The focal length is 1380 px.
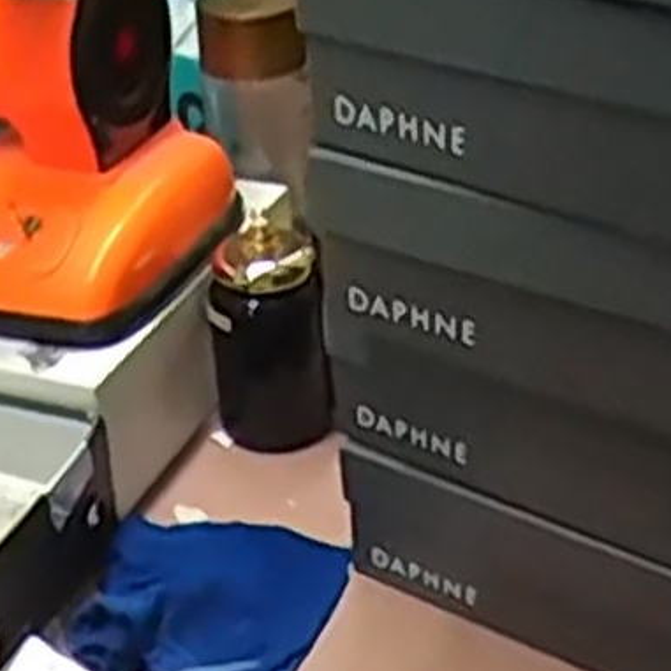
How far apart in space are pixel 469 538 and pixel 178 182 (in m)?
0.337

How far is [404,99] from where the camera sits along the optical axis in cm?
62.0

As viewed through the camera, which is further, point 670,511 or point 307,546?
point 307,546

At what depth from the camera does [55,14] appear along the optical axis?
2.749 ft

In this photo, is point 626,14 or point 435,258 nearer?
point 626,14

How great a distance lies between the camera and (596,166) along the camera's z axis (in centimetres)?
57.6

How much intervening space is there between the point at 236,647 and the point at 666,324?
1.044 feet

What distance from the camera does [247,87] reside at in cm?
103.6

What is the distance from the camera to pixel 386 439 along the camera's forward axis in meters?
0.776

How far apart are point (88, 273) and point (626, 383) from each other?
0.378m

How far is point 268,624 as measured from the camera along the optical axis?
78.3 cm

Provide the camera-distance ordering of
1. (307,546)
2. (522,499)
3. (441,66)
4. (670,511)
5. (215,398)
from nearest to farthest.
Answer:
(441,66) → (670,511) → (522,499) → (307,546) → (215,398)

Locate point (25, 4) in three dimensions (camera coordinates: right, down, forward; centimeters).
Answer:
(-18.5, -19.7, 83.8)

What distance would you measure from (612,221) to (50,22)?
0.407m

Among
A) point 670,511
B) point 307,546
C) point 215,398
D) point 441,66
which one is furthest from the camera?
point 215,398

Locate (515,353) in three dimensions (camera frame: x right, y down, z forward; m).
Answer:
(0.085, 0.009, 0.660)

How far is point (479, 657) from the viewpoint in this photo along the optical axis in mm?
776

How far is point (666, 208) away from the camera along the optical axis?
22.33 inches

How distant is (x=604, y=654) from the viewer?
0.753m

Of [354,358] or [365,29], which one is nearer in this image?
[365,29]

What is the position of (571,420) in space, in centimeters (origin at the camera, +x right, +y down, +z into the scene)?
(11.3, 4.1, 66.8)

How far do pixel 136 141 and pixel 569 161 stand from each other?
16.36 inches

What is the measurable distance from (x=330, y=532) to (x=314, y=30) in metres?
0.353
